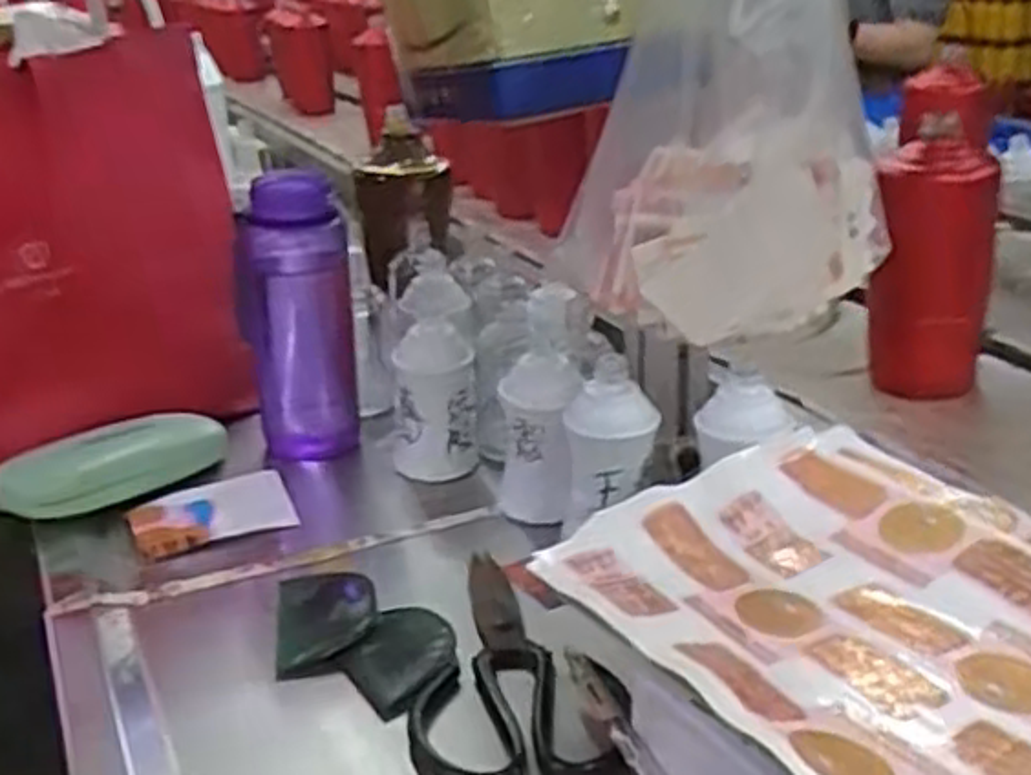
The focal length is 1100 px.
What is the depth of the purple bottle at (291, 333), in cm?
78.7
